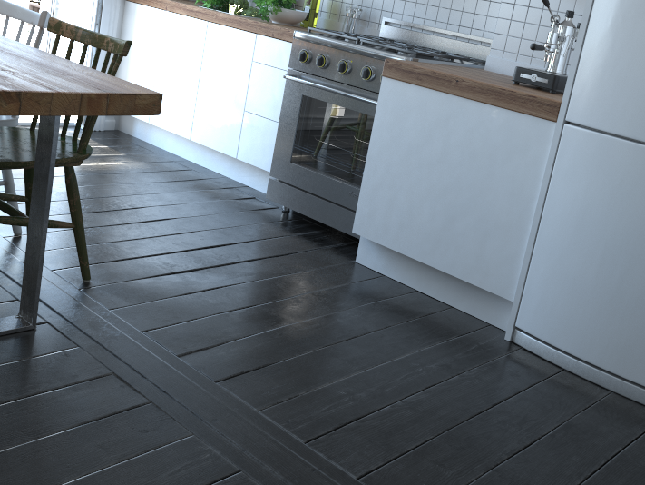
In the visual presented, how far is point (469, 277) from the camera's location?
118 inches

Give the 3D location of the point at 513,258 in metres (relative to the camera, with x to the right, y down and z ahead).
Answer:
(0.68, 0.06, 2.86)

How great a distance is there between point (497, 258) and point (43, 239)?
1.54 m

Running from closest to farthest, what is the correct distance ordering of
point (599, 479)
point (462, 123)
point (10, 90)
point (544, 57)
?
point (10, 90)
point (599, 479)
point (462, 123)
point (544, 57)

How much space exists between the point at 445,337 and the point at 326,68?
55.7 inches

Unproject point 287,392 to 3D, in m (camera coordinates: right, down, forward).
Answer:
(-0.10, 0.41, 2.27)

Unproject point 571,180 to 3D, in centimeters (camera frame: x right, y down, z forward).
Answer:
(84, -21, 265)

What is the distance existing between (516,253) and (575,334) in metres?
0.34

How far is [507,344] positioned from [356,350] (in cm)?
61

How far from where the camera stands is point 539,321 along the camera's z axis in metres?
2.80

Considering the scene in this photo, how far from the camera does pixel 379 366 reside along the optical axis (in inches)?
99.4

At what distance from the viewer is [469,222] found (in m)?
2.96

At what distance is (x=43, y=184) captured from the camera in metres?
2.25

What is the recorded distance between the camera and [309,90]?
367 centimetres

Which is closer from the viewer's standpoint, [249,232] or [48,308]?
[48,308]

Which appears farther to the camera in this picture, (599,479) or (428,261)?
(428,261)

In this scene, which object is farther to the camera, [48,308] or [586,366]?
[586,366]

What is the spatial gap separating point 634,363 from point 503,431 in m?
0.61

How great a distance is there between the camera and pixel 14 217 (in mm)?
2503

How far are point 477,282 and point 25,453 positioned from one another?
1701 millimetres

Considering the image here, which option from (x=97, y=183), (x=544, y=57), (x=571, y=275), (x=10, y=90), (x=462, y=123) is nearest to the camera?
(x=10, y=90)

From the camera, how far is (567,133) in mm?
2650

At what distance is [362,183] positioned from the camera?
3.29 meters
